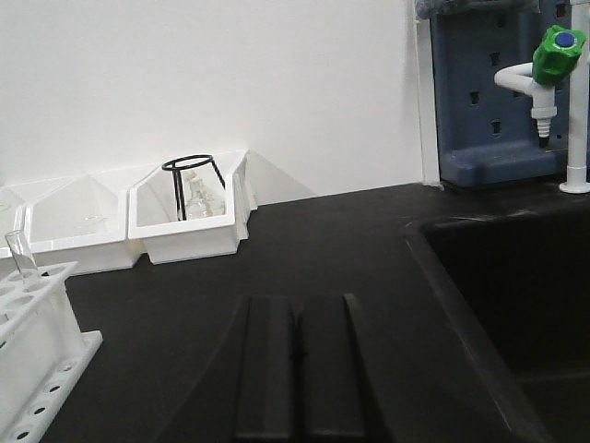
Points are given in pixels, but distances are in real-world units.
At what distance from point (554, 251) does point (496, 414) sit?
0.401m

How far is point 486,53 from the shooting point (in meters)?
0.745

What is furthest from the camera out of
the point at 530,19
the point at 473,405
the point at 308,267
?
the point at 530,19

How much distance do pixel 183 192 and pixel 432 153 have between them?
43.7 centimetres

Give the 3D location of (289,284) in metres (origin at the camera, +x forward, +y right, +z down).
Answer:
(0.559, -0.006, 0.094)

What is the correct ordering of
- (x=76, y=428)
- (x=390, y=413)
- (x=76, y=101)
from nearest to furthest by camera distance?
(x=390, y=413) < (x=76, y=428) < (x=76, y=101)

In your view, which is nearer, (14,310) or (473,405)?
(473,405)

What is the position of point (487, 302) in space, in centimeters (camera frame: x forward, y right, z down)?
(67.6, 28.2, 13.9)

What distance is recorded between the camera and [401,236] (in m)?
0.636

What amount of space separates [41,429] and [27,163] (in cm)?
62.1

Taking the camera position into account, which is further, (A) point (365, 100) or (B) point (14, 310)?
(A) point (365, 100)

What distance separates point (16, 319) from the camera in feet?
1.219

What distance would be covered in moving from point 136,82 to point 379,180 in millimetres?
466

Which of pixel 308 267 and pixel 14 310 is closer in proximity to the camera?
pixel 14 310

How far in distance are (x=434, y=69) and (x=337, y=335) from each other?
0.750 meters

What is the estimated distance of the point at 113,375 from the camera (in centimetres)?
44.4

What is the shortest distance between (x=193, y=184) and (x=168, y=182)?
0.102 metres

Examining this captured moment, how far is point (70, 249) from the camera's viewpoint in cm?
65.4

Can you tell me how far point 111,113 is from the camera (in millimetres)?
821

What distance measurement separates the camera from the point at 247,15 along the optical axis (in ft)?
2.501

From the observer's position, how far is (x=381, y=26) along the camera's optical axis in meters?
0.765

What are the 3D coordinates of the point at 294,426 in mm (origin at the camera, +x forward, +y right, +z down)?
(70, 0, 33)

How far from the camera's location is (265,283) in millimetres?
571
